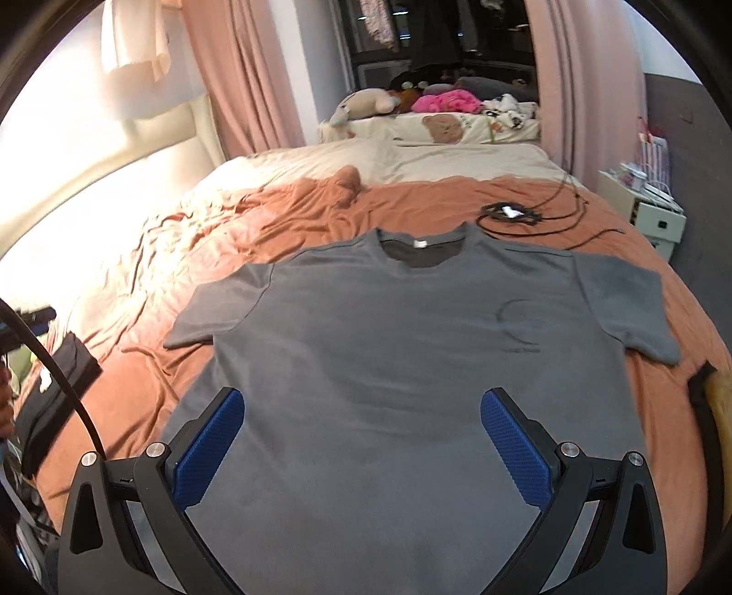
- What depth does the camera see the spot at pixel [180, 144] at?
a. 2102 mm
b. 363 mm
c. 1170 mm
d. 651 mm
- c. 1170 mm
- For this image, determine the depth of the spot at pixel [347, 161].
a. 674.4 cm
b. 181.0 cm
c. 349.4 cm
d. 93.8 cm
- d. 93.8 cm
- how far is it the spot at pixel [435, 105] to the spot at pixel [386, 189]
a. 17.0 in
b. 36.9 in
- b. 36.9 in
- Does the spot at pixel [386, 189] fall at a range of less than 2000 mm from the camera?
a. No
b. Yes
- b. Yes
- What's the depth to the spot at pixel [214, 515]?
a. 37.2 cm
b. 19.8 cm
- b. 19.8 cm
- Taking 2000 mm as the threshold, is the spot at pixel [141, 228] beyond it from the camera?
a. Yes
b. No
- b. No
